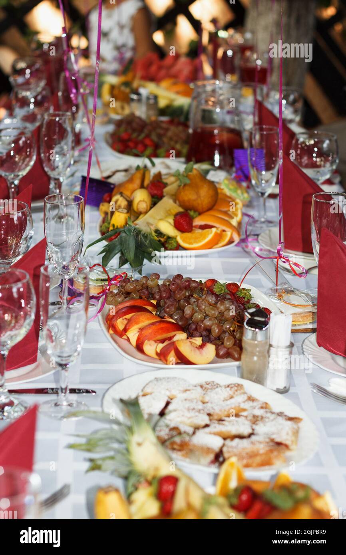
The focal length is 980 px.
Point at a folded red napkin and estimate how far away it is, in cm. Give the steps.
Pixel: (31, 338)
Edge pixels: (20, 367), (39, 241)
Size in the image = √((39 - 20)² + (367 - 241)²) = 127 px
Physical size ≈ 20.2 cm
Distance from the camera = focal length × physical size / size in the image = 980 × 20.2 / 127 = 155.9 cm
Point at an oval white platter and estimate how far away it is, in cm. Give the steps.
Pixel: (220, 378)
Edge pixels: (117, 382), (317, 433)
Size in the image = √((317 - 117)² + (433 - 382)²) = 206 px
Physical size ≈ 30.7 cm
Distance from the camera = focal length × physical size / size in the image = 980 × 30.7 / 206 = 146.0 cm
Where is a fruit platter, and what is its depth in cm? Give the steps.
Pixel: (180, 320)
Edge pixels: (100, 321), (278, 311)
Size in the image = √((278 - 100)² + (321 - 311)²) = 178 px
Physical size ≈ 29.5 cm
Distance from the camera = focal length × physical size / size in the image = 980 × 29.5 / 178 = 162.4 cm
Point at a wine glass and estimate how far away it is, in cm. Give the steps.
Pixel: (64, 331)
Edge pixels: (55, 267), (61, 418)
Size in the image = √((61 - 55)² + (418 - 267)²) = 151 px
Physical size ≈ 21.9 cm
Distance from the camera = focal length × physical size / size in the image = 980 × 21.9 / 151 = 142.1 cm
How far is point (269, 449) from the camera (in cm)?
133.3
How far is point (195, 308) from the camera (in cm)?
162.1
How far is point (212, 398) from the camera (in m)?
1.431
